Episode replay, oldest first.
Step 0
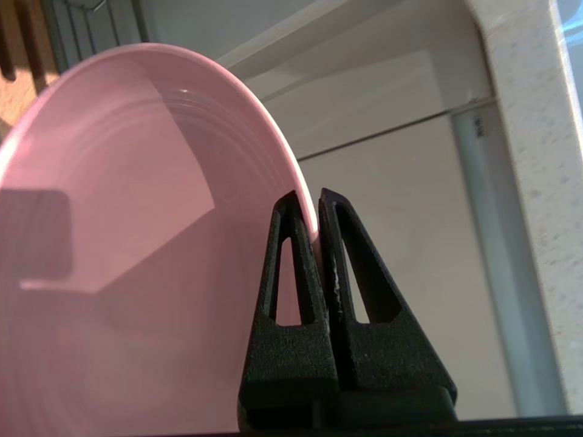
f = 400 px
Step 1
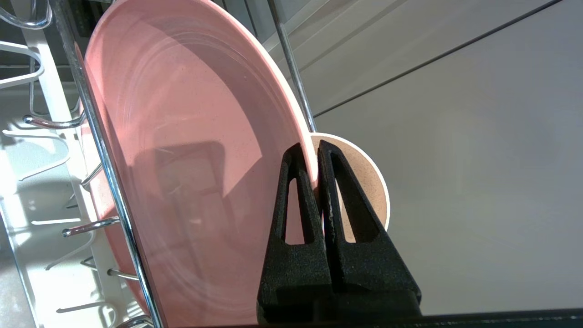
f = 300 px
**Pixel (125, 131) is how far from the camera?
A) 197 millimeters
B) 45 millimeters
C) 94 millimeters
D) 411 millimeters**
A

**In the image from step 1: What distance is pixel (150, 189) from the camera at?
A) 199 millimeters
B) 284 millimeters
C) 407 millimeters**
A

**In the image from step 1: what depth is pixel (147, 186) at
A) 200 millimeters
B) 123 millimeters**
A

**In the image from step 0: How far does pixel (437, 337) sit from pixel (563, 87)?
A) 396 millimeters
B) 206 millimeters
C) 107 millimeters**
B

